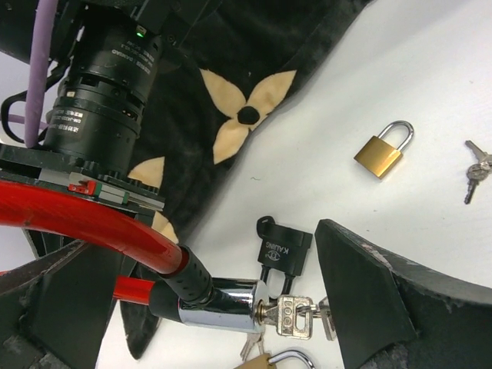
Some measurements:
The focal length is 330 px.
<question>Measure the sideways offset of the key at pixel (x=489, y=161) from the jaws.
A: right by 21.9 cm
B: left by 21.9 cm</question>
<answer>A</answer>
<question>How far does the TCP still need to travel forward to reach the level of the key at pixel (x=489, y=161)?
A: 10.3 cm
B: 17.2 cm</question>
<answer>A</answer>
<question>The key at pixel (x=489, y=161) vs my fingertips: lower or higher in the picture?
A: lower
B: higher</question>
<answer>B</answer>
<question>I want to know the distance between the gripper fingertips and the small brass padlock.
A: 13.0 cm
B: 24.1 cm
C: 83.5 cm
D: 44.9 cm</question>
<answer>B</answer>
